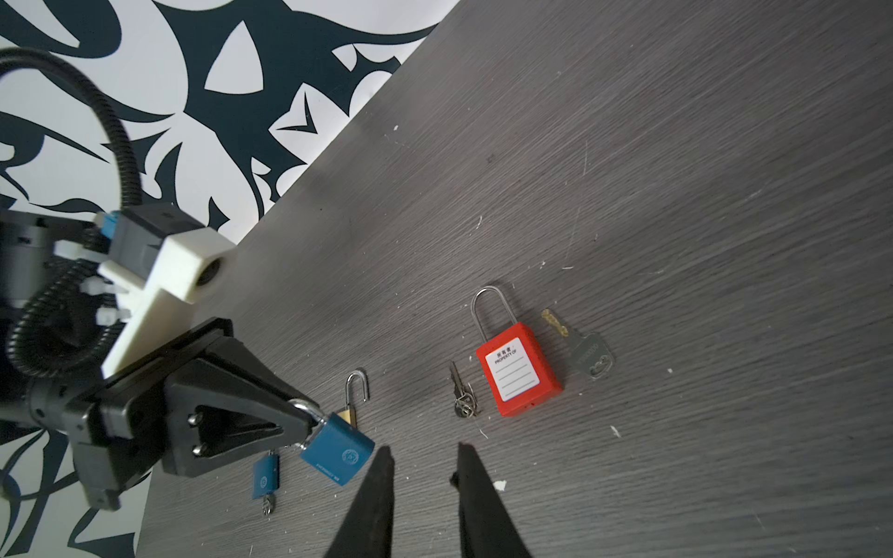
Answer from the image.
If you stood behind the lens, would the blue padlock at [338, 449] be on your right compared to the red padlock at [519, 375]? No
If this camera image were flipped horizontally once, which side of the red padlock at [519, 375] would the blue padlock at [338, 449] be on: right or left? Right
